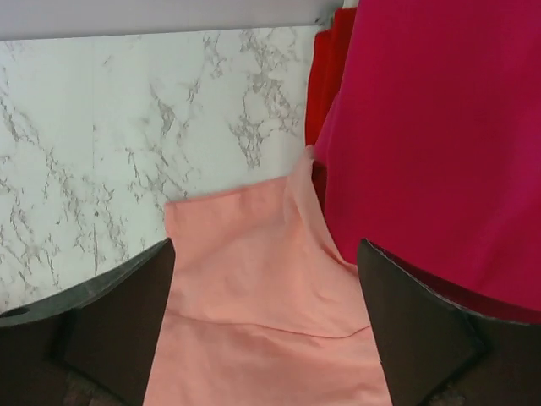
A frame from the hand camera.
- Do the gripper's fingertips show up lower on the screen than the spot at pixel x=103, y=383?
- No.
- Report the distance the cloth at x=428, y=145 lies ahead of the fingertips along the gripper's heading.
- Roughly 0.069 meters ahead of the tips.
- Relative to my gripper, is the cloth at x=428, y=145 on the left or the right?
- From what I can see, right.
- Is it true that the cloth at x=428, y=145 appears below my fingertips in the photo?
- No.
